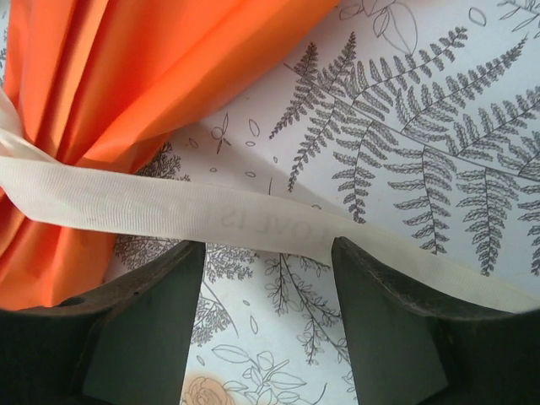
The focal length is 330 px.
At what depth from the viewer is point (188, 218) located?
0.461 ft

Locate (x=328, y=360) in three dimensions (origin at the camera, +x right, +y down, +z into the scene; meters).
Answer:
(0.026, 0.073, 0.151)

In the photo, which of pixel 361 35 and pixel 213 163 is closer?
pixel 361 35

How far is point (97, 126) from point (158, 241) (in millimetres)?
70

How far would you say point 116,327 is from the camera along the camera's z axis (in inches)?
2.61

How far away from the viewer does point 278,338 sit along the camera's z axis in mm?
160

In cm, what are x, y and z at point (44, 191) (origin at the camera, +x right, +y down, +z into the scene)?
(-8.9, -0.4, 12.9)

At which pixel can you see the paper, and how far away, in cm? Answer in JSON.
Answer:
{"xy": [126, 76], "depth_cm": 14.3}

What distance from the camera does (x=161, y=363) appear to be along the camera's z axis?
0.304ft

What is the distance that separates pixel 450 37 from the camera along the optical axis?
0.14 meters

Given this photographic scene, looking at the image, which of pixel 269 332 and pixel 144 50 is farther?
pixel 269 332

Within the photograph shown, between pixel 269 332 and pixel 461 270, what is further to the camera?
pixel 269 332

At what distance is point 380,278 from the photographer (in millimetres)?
95

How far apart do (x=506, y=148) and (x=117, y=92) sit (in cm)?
16.3

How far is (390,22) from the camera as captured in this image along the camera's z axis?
147mm

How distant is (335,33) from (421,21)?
1.46 inches

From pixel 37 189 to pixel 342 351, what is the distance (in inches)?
5.71

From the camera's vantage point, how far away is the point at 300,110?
0.524 feet
